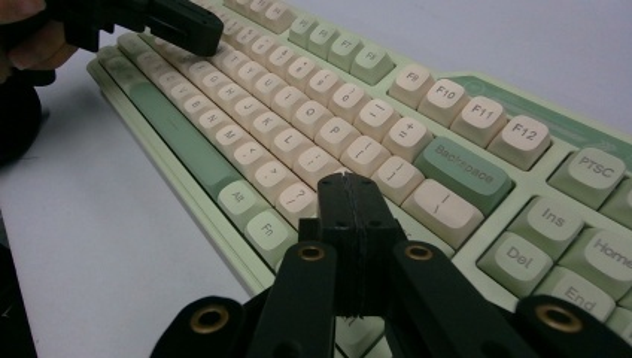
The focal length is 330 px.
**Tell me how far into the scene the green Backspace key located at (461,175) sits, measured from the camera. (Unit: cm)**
13.0 centimetres

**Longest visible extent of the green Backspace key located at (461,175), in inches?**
1.4 inches

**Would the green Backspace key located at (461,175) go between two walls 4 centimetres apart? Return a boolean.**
true

